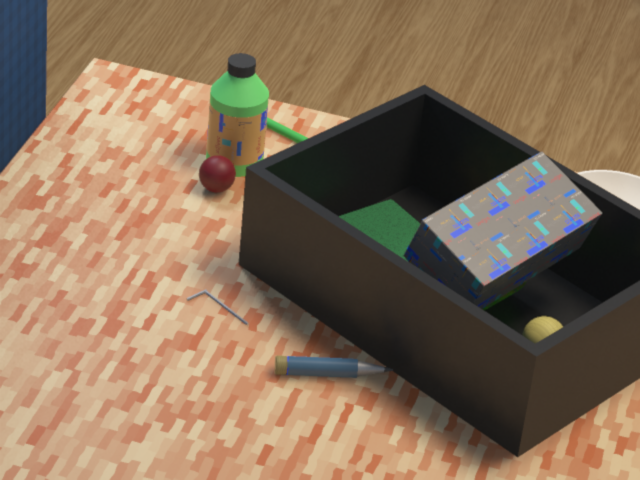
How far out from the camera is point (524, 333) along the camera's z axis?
6.688 feet

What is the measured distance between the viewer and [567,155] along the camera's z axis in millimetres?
3852

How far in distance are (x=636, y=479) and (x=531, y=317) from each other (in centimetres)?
24.4

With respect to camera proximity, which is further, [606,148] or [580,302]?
[606,148]

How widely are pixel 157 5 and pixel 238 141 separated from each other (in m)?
1.98

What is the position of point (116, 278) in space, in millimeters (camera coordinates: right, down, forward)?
(-204, 39, 2105)

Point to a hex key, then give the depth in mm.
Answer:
(219, 302), 2083 mm

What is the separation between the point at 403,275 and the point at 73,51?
215.3cm

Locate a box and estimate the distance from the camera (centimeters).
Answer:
(504, 231), 200.5 centimeters

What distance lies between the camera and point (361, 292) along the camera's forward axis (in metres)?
2.01

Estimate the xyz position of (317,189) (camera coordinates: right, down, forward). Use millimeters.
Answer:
(-3, -52, 2156)

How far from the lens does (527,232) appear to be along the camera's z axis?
2.01 meters

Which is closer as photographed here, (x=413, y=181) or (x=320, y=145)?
(x=320, y=145)

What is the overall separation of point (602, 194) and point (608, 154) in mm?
1801

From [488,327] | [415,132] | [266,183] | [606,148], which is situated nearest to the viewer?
[488,327]

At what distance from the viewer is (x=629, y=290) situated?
1959 millimetres

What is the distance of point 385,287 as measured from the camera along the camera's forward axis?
198.3cm

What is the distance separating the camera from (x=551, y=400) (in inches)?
75.94

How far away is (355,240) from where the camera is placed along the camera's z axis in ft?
6.53
